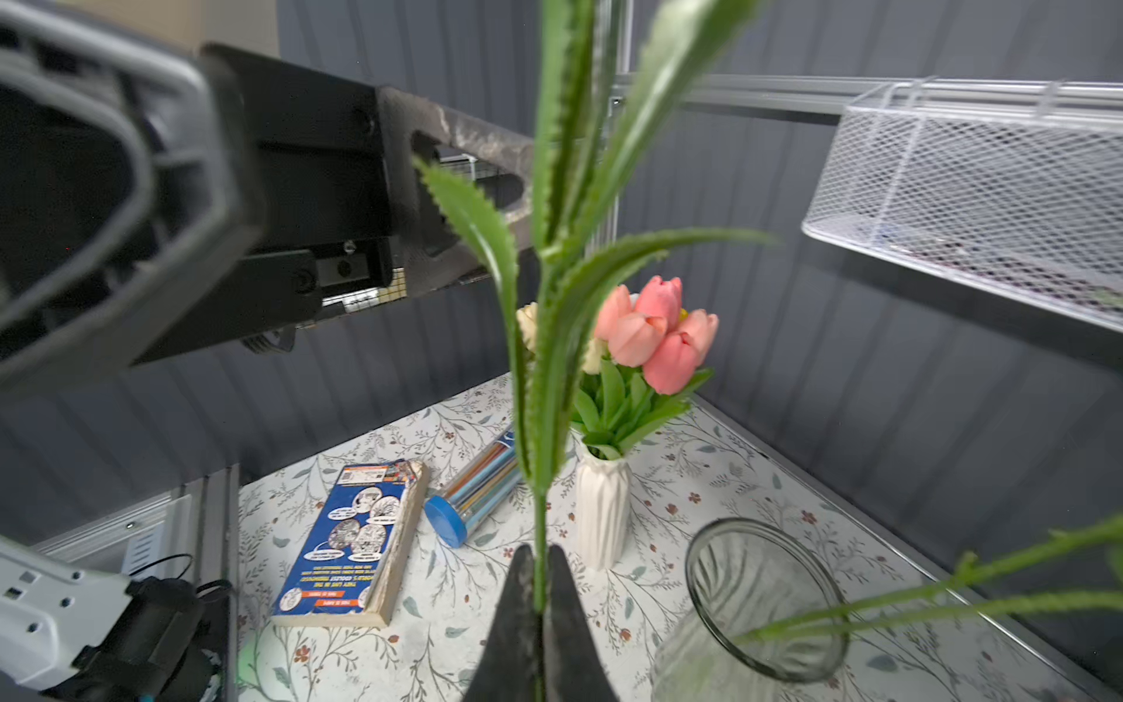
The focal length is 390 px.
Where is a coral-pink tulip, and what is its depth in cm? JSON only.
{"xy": [637, 334], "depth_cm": 27.9}
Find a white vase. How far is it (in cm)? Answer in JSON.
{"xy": [602, 518], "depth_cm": 42.8}
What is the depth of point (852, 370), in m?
0.505
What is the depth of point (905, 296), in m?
0.437
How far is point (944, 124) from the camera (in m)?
0.311
